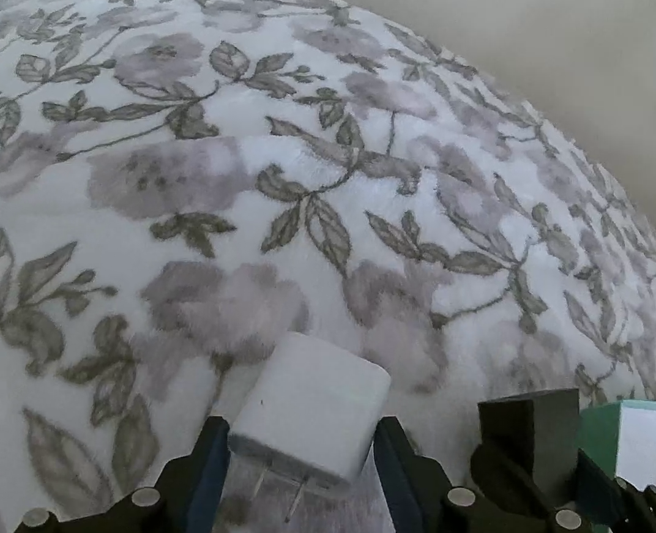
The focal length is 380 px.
> Is the point at (579, 128) more remote from the camera than the point at (429, 376)?
Yes.
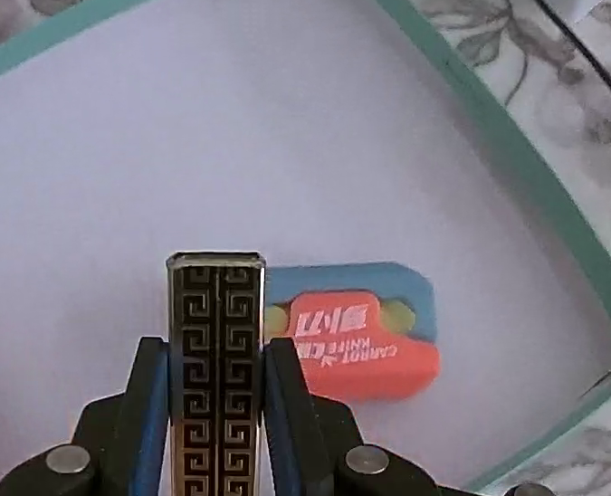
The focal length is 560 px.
> Is the point at (537, 138) more remote from the camera than the point at (593, 331)?
Yes.
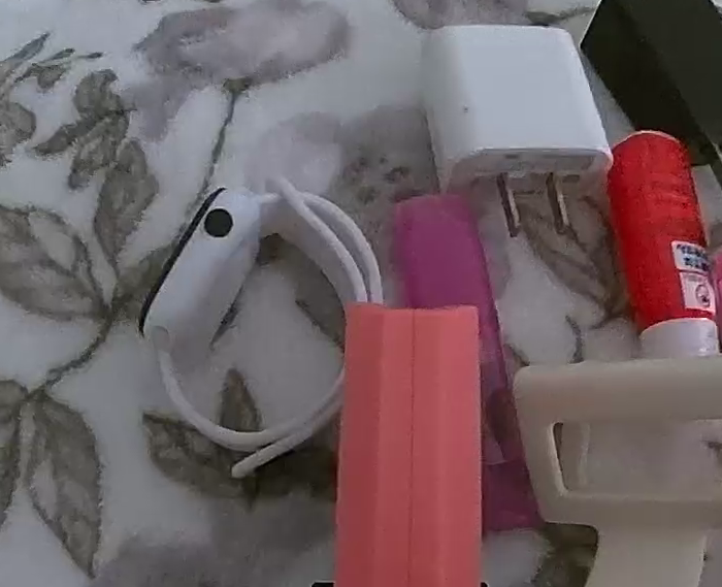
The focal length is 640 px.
> Is the point at (357, 551) more remote from the camera than the point at (235, 279)?
No.
